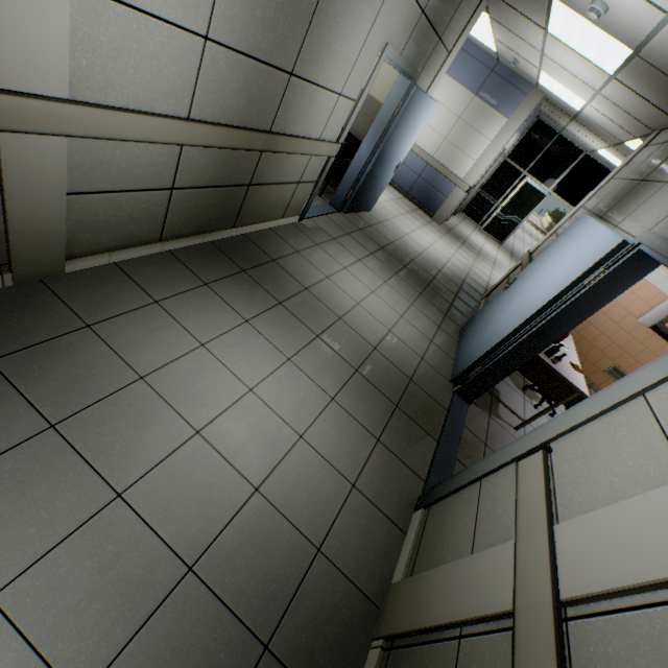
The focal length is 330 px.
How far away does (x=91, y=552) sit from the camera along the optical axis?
1.47 m

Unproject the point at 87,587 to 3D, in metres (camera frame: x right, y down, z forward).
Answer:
(-1.03, 1.06, 1.40)

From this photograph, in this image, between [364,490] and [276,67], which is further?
[276,67]

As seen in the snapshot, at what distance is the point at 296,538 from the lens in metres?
1.94

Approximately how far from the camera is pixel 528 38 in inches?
189

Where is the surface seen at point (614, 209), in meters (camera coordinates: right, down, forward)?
(3.20, -1.43, 3.82)

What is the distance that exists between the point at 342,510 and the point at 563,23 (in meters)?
5.44

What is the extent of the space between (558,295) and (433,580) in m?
2.59

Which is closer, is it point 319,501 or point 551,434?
point 551,434

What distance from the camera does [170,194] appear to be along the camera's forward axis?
103 inches

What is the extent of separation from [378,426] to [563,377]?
82.4 inches

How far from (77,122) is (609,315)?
728cm

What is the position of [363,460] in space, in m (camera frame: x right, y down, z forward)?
(0.23, 0.96, 2.54)

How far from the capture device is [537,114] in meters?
9.17

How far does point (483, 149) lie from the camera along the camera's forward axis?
25.9 ft

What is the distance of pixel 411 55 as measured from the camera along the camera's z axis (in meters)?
4.09

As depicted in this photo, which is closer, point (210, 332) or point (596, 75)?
point (210, 332)

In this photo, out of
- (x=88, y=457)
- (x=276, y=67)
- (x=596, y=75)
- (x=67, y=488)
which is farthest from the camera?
(x=596, y=75)

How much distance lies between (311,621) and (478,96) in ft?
31.6

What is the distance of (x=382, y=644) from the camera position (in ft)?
5.59

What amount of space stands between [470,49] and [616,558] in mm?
9577

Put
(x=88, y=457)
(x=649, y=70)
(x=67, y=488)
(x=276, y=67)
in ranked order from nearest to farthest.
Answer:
(x=67, y=488) < (x=88, y=457) < (x=276, y=67) < (x=649, y=70)

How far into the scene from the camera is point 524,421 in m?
3.86
